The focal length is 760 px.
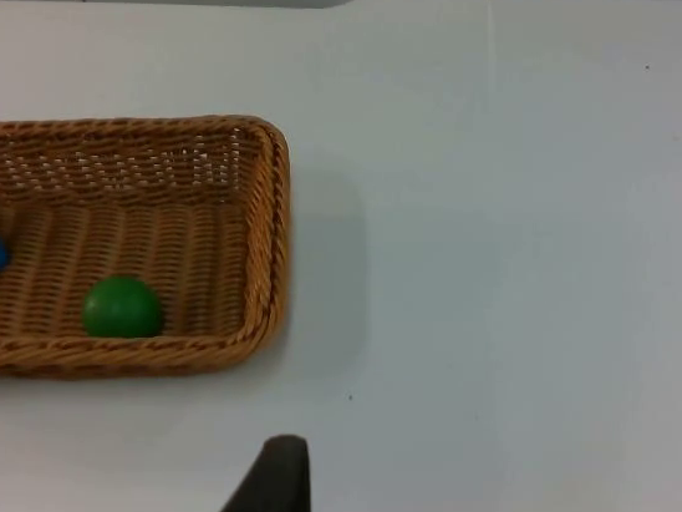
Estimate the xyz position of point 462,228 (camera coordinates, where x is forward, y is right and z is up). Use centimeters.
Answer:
(53.1, 8.5, 1.9)

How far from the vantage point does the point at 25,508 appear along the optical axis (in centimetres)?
40.0

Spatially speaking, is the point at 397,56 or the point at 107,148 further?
the point at 397,56

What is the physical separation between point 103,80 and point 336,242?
0.899 feet

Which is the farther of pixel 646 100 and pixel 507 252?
pixel 646 100

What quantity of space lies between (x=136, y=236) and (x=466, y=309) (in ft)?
0.740

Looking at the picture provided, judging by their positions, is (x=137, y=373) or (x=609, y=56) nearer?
(x=137, y=373)

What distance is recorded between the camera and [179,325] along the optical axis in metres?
0.463

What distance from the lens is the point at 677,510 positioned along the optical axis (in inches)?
15.47

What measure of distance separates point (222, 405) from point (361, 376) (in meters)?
0.084

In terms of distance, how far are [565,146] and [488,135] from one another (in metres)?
0.059

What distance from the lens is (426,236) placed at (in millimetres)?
527

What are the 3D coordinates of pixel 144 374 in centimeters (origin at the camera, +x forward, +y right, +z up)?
(44.6, -11.5, -7.0)

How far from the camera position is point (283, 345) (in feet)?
1.533

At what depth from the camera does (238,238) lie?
511 mm

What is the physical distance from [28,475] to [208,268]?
16.1 centimetres

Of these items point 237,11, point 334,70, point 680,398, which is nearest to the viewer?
point 680,398

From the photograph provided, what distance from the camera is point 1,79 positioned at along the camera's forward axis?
0.658m

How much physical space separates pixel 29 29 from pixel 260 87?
0.236 meters

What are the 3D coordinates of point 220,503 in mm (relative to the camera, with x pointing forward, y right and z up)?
(400, -64, -132)

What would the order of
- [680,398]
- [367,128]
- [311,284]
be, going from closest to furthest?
[680,398] → [311,284] → [367,128]

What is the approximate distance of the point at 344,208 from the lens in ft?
1.794

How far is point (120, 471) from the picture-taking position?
413 mm
